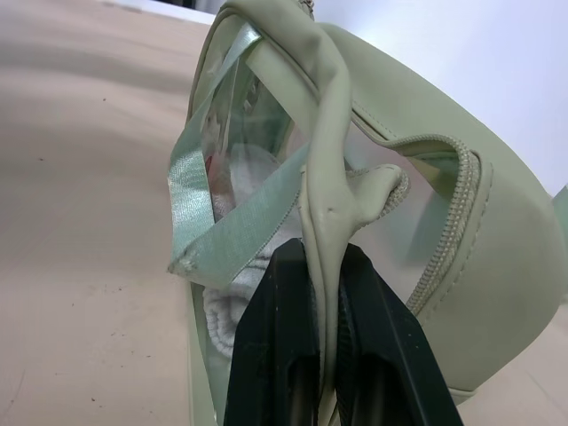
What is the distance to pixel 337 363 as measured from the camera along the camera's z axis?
0.066m

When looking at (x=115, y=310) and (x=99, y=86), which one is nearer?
(x=115, y=310)

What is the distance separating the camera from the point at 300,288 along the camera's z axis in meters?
0.065

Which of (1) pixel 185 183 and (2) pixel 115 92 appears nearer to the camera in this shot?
(1) pixel 185 183

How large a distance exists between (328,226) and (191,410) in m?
0.140

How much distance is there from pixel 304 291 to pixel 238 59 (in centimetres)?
14.0

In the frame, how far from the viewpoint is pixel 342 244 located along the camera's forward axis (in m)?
0.071

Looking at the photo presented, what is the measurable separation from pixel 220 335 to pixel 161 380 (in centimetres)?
3.9

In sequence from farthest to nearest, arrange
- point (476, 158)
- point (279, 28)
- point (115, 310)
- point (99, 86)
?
1. point (99, 86)
2. point (115, 310)
3. point (279, 28)
4. point (476, 158)

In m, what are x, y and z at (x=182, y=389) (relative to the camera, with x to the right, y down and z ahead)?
(-0.047, 0.087, 0.170)

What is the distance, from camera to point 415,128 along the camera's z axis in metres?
0.104

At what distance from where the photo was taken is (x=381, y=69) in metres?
0.124

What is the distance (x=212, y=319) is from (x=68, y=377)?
0.070 meters

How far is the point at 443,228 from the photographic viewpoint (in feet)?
0.280

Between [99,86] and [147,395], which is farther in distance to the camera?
[99,86]

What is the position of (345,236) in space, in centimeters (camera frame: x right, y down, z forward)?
(1.4, 0.5, 7.2)

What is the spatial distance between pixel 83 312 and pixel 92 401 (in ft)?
0.157

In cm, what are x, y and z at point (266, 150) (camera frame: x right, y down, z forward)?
(-0.7, -3.5, 19.9)

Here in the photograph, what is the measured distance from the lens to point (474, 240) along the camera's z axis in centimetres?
8.2

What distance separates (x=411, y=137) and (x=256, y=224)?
0.174ft

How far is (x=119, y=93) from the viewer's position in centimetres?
37.8

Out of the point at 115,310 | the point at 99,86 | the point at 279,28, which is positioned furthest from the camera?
the point at 99,86

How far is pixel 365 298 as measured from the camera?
65mm
